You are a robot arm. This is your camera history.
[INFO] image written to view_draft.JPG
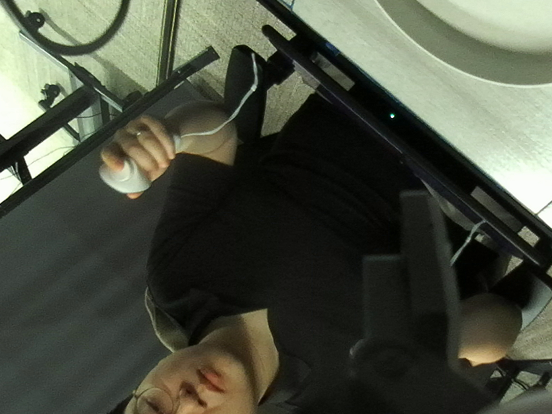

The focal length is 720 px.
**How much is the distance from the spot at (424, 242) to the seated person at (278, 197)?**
Between the spot at (424, 242) and the seated person at (278, 197), the distance is 0.82 metres.

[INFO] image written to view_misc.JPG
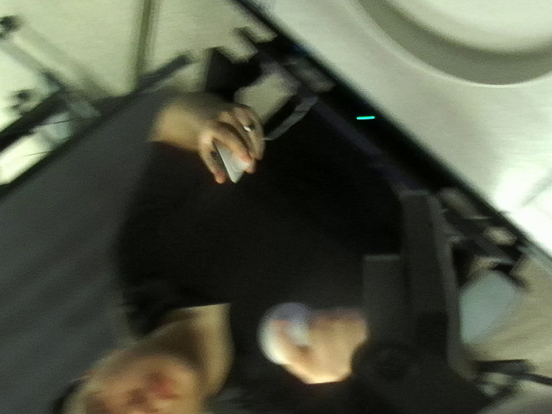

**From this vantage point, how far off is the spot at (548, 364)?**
The camera is separated from the spot at (548, 364) by 2.42 metres.

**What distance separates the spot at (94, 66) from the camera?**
The depth of the spot at (94, 66) is 2.72 metres.

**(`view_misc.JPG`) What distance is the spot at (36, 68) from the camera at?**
The distance between the camera and the spot at (36, 68) comes out to 2.83 metres.

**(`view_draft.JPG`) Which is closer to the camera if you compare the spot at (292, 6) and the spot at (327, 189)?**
Weighing the spot at (292, 6) against the spot at (327, 189) for camera distance, the nearer is the spot at (292, 6).

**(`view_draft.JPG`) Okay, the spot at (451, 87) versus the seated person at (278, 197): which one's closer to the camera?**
In the comparison between the spot at (451, 87) and the seated person at (278, 197), the closer to the camera is the spot at (451, 87).

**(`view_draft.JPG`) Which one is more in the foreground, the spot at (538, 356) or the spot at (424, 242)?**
Of the spot at (424, 242) and the spot at (538, 356), the one nearer the lens is the spot at (424, 242).

